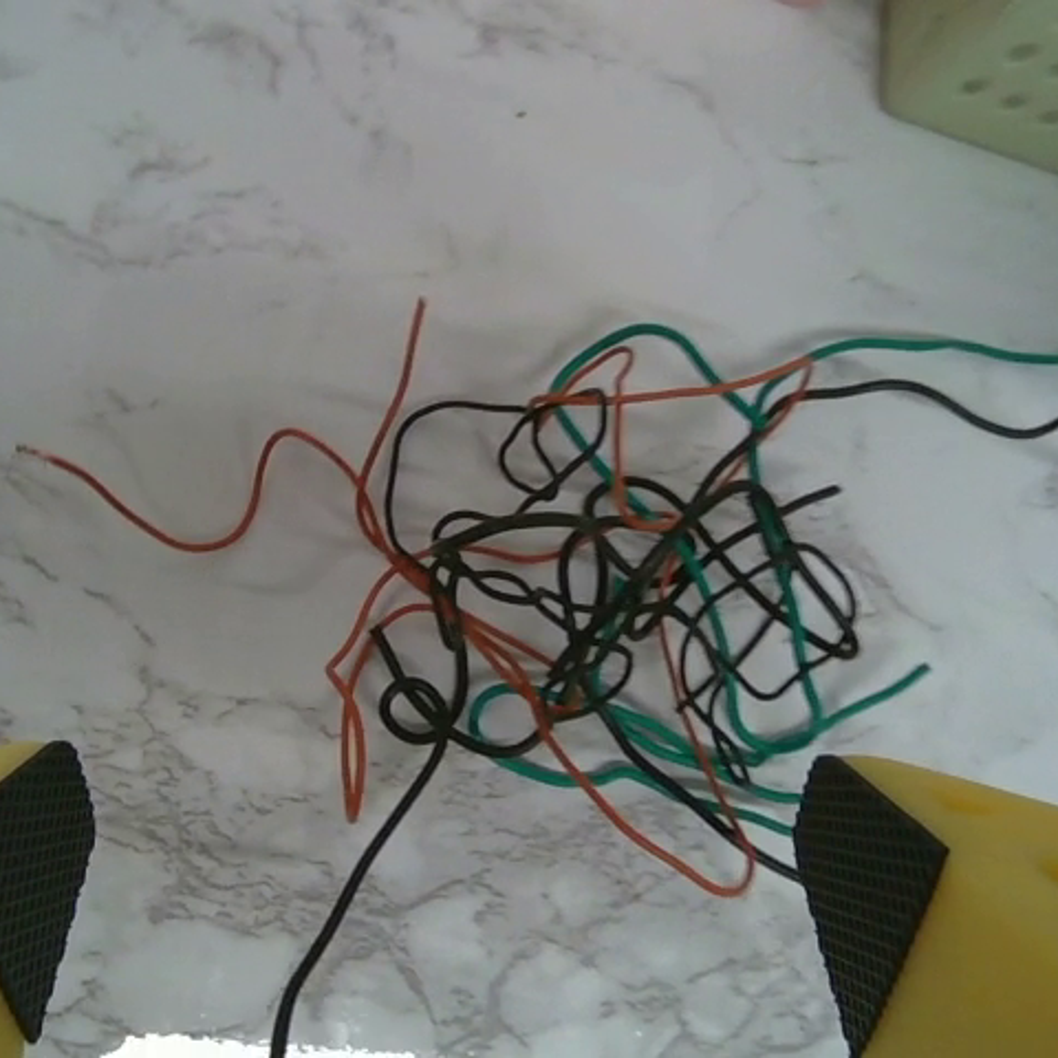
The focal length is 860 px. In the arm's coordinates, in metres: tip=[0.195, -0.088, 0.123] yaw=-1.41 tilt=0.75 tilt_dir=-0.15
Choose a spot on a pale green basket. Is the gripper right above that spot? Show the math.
Pale green basket: at (1034, 82)
Where the gripper would land: (316, 742)
Error right in the picture ≈ 0.195 m
Error up in the picture ≈ 0.186 m
Picture right, in the arm's axes = (cos(yaw), sin(yaw)) = (cos(-1.41), sin(-1.41)) = (0.160, -0.987)
Picture up, in the arm's axes = (-sin(yaw), cos(yaw)) = (0.987, 0.160)
Move = error right * picture right + error up * picture up = 0.195 * (0.160, -0.987) + 0.186 * (0.987, 0.160) = (0.215, -0.163) m
Target = tip + move = (0.195, -0.088) + (0.215, -0.163) = (0.410, -0.251) m
Length of the move = sqrt(0.215^2 + (-0.163)^2) = 0.270 m
Lined up (within 0.02 m)? 0.270 >= 0.02, so no
